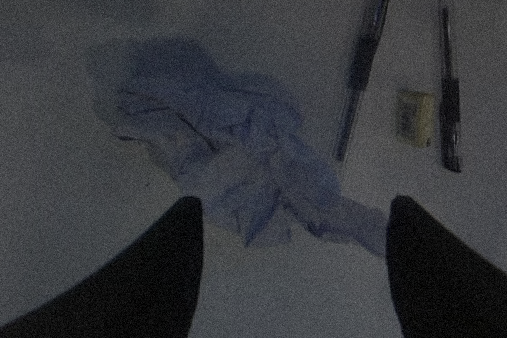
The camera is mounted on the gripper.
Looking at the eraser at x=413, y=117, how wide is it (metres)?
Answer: 0.024 metres
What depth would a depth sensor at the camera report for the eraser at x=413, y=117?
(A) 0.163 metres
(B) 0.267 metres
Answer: B
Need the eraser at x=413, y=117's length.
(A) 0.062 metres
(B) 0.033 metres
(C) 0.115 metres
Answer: B
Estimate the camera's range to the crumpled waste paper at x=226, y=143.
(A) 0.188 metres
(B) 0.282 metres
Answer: A
